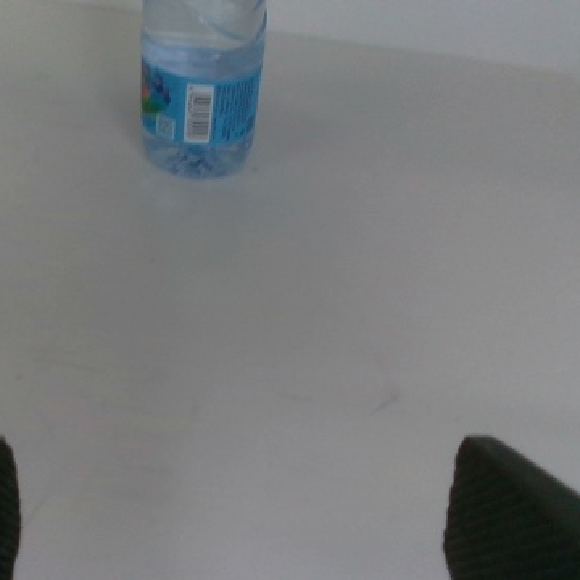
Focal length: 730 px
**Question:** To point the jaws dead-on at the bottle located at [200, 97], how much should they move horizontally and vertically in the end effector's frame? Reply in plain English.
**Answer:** Shift 0.008 m left and 0.034 m up.

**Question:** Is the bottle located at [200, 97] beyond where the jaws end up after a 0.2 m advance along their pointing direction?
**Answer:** yep

